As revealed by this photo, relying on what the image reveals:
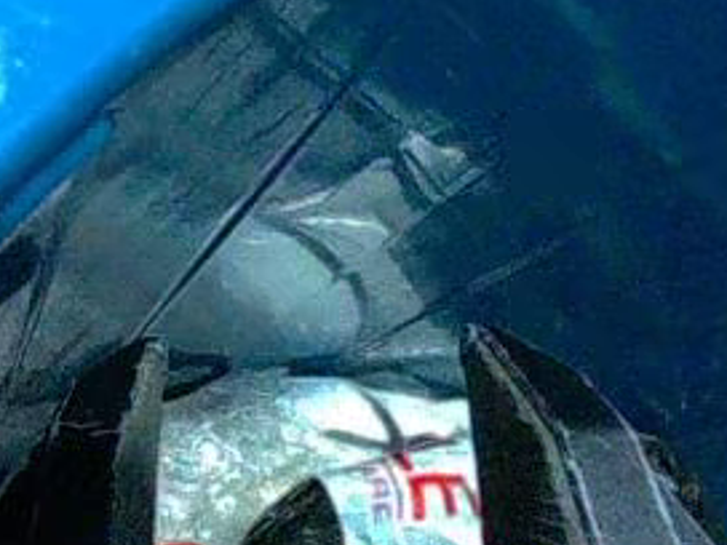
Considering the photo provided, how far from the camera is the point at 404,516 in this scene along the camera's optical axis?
0.850ft

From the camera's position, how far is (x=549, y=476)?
8.7 centimetres

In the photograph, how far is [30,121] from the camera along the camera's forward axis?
0.070 metres

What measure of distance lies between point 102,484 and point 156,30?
3.5 cm

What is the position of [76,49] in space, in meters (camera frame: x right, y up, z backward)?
(-0.019, 0.015, -0.071)

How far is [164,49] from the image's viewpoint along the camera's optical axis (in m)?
0.074

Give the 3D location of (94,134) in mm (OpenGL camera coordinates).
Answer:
(-19, 10, -74)

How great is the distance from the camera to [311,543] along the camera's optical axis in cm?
25.1

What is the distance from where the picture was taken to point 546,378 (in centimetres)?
10.3

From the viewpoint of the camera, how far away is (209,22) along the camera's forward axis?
76 mm

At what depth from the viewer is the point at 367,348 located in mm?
257

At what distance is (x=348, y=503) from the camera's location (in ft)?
0.846

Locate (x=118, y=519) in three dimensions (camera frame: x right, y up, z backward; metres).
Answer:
(-0.019, -0.019, -0.082)
